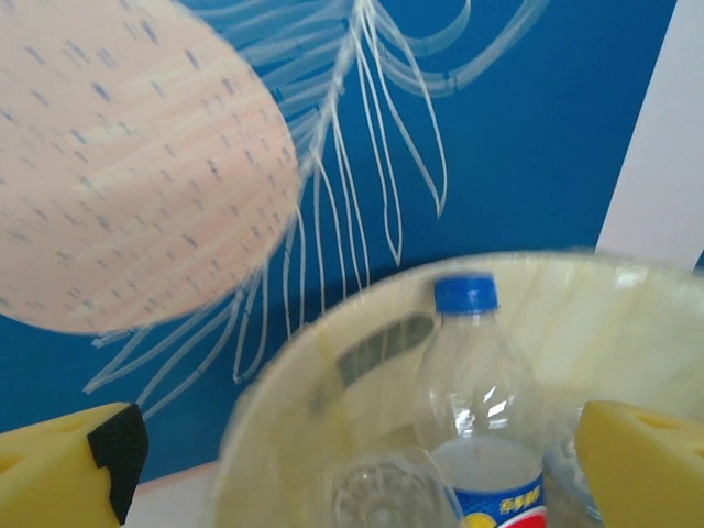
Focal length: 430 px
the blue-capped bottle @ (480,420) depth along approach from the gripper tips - 92 mm.
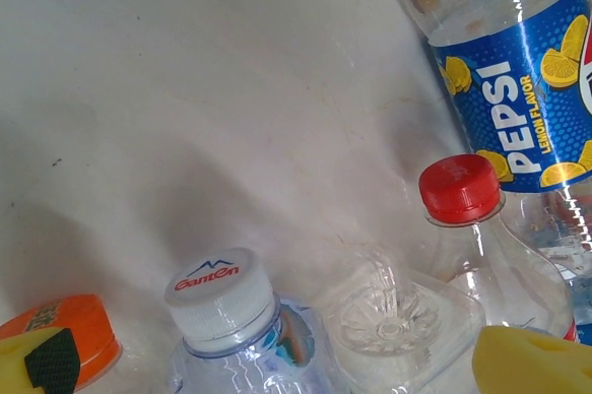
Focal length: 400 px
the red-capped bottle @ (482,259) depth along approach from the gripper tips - 84 mm.
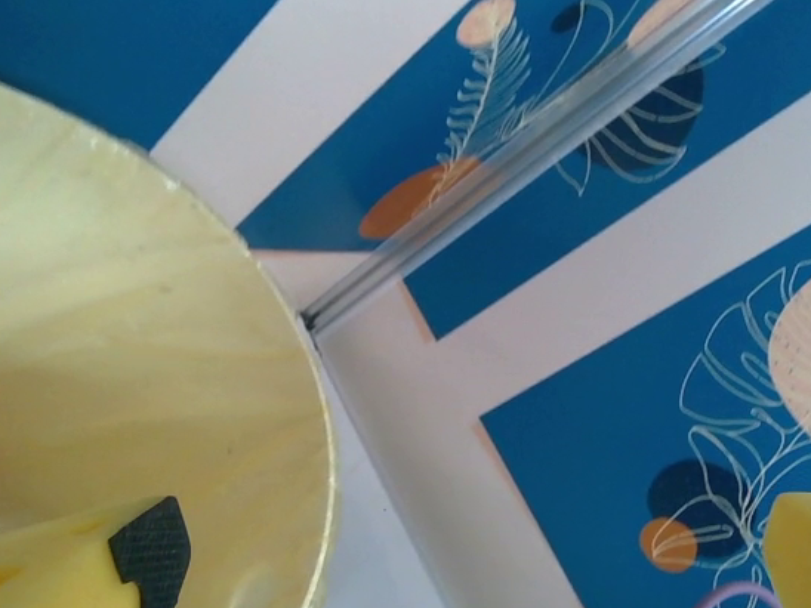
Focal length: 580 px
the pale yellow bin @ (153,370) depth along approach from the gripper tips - 200 mm.
